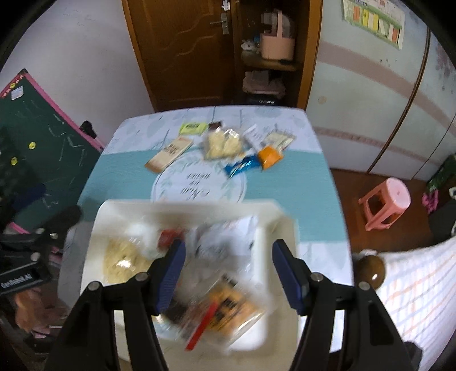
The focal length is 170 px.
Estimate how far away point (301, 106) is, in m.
0.781
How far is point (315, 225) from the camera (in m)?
0.294
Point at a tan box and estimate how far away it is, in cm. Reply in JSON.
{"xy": [169, 154], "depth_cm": 39.5}
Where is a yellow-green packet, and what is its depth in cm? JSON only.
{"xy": [193, 128], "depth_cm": 43.7}
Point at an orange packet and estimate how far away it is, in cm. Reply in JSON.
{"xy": [269, 155], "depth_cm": 35.6}
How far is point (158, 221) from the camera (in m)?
0.289
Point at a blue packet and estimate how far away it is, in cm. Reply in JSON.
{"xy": [242, 167], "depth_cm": 35.5}
